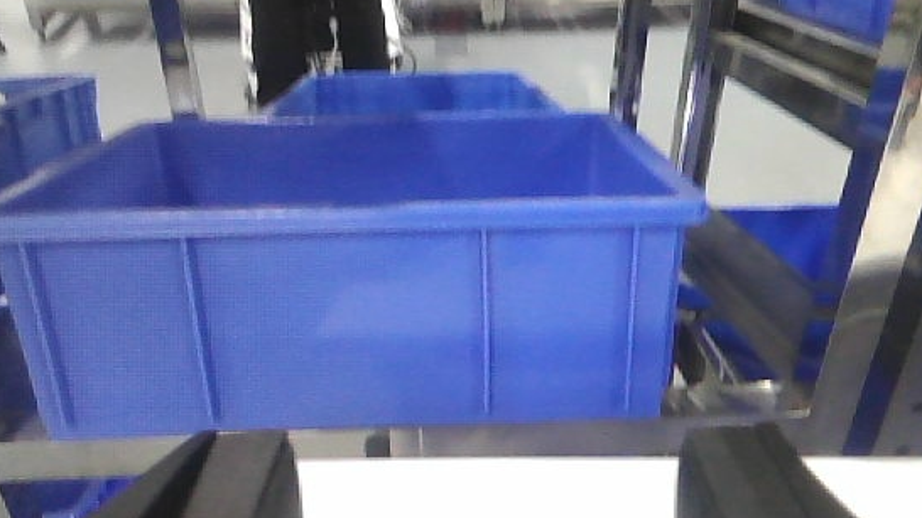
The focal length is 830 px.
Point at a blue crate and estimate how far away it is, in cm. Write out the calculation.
Location: (443, 267)
Edge pixels: (7, 283), (679, 260)
Apparent span = √((679 − 7)² + (283 − 260)²) = 672 px
Physical span ≈ 43.0 cm
Distance from the camera = focal length × physical span ÷ apparent span = 830 × 43.0 ÷ 672 = 53.1 cm
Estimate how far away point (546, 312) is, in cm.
55.6
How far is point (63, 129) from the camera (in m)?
1.005
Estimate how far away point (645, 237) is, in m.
0.540
